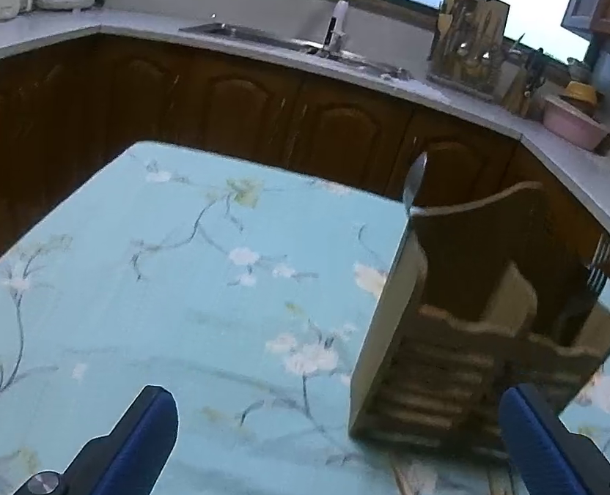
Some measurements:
Relative to the camera, pixel (x=222, y=392) sits at a depth of thirty-three centimetres.
Between pixel (x=596, y=108) and pixel (x=179, y=398), the one lying at greater depth is pixel (x=596, y=108).
Pixel (x=222, y=392) lies at a distance from pixel (x=312, y=20) of about two hundred four centimetres.
The nearer to the camera, of pixel (x=281, y=72) and pixel (x=312, y=20), is pixel (x=281, y=72).
As far as I can tell, pixel (x=237, y=366) is thirty-five centimetres from the camera.
